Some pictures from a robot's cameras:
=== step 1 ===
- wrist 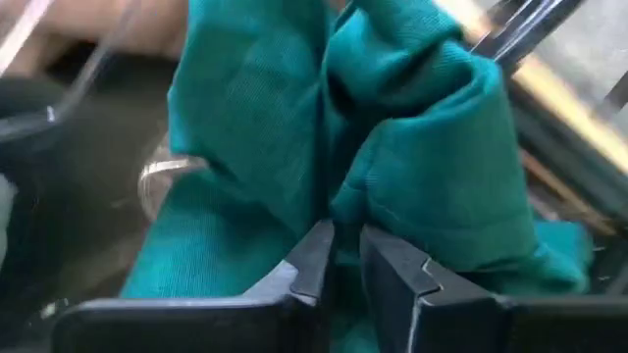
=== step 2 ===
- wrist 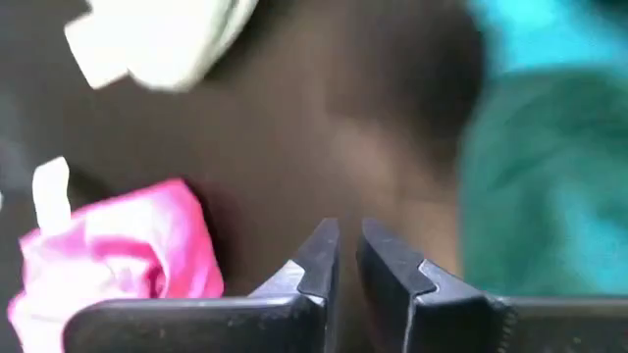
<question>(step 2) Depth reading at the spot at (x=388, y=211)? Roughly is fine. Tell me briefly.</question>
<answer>The depth is 221 mm.</answer>
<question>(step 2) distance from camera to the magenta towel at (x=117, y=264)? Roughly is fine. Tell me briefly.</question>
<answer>Close to 223 mm.</answer>
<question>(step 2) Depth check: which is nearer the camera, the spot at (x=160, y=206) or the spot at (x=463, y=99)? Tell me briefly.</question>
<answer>Pretty sure it's the spot at (x=463, y=99).</answer>
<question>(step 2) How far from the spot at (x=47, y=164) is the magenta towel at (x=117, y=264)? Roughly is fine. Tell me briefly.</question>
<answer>They're about 110 mm apart.</answer>
